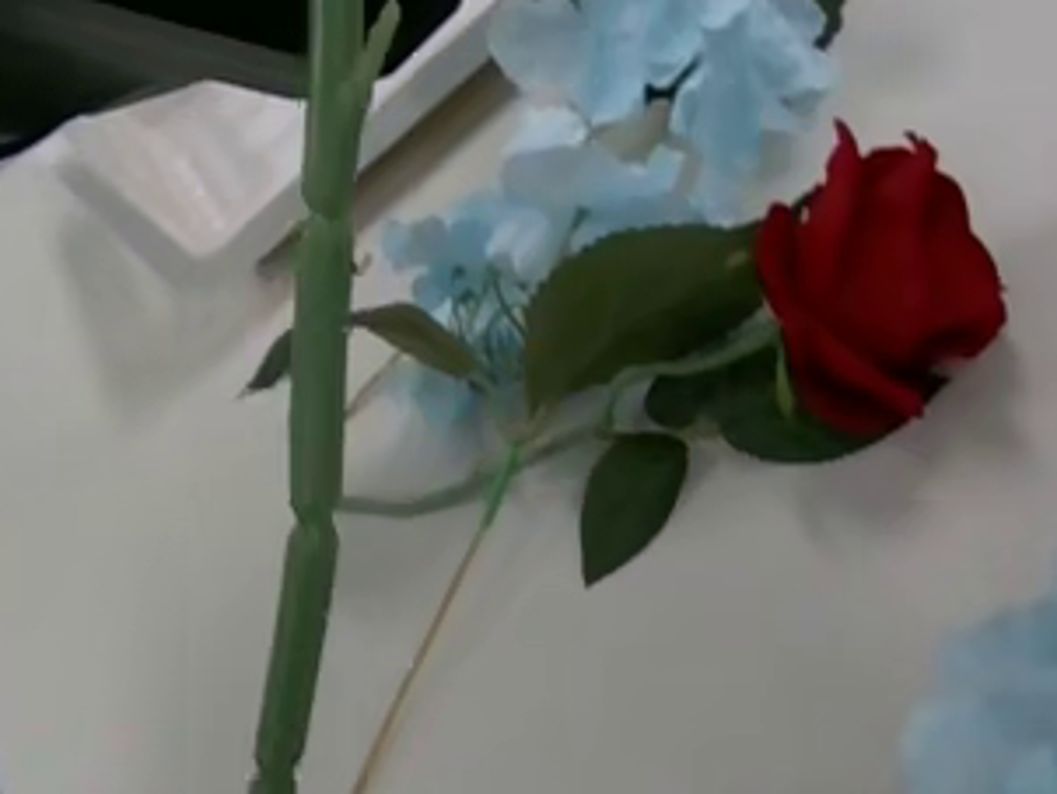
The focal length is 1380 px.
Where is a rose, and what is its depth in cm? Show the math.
Location: (869, 295)
Endpoints: (826, 176), (927, 400)
Apparent size = √((927 − 826)² + (400 − 176)²) = 246 px
Physical size ≈ 7.6 cm
Depth = focal length × physical size / apparent size = 1380 × 7.6 / 246 = 42.6 cm
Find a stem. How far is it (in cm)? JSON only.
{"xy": [509, 473], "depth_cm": 51.6}
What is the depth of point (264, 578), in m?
0.56
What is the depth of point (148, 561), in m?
0.62
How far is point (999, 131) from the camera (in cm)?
48.8
